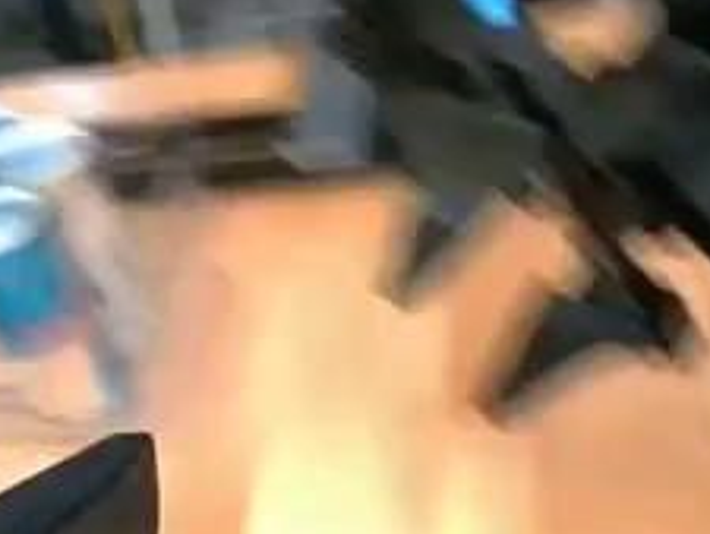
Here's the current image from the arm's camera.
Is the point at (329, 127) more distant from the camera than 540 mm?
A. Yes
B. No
A.
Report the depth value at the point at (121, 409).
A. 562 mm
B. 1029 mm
A.
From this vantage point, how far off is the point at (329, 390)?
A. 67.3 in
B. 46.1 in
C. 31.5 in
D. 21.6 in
D.
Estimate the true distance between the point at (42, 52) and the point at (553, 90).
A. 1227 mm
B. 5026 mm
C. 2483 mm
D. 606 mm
C.
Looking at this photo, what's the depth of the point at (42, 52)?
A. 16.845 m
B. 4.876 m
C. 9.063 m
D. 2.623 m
D.
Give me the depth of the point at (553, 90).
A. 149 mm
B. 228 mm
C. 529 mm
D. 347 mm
D.
